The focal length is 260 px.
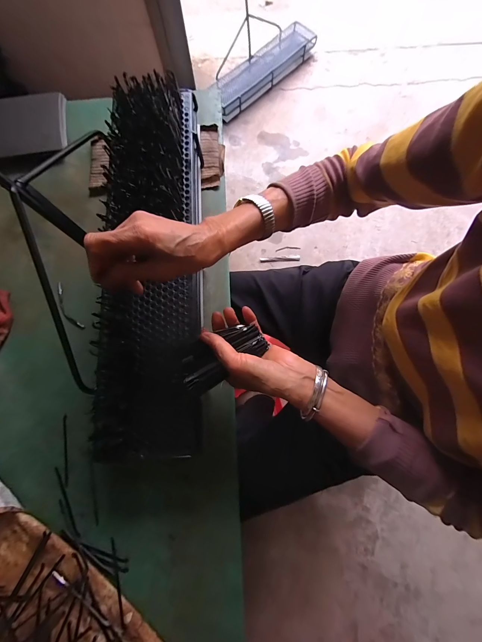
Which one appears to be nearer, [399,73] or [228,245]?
[228,245]

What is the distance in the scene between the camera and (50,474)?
1.416 feet

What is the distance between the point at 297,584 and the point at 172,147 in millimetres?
1282

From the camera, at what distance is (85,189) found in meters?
0.547

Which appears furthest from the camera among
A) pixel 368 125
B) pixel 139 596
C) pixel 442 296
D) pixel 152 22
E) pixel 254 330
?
pixel 368 125

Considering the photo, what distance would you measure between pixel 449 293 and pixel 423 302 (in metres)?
0.028

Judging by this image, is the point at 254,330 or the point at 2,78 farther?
the point at 2,78

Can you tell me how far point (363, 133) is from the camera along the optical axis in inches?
53.20

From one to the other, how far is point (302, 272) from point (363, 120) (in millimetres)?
1315

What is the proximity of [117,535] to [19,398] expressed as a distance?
27.4 cm

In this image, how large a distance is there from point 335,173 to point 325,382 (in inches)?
10.29

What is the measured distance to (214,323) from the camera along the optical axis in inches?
14.30

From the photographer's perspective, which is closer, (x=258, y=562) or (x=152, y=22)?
(x=258, y=562)

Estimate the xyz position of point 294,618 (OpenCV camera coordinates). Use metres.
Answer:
(0.172, 0.965, 0.857)

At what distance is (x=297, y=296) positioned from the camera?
0.543 metres

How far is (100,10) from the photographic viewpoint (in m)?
1.058

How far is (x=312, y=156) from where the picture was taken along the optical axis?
1.303 m

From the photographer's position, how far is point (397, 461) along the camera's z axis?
0.926 feet

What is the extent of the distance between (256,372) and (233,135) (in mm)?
1418

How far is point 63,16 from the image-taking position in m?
1.080

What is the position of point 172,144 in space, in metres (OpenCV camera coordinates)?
(-0.108, -0.277, 0.415)

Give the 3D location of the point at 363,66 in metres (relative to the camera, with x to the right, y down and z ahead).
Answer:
(0.660, -1.369, 1.424)

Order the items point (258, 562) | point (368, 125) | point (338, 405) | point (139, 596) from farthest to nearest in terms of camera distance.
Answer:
point (368, 125), point (258, 562), point (139, 596), point (338, 405)
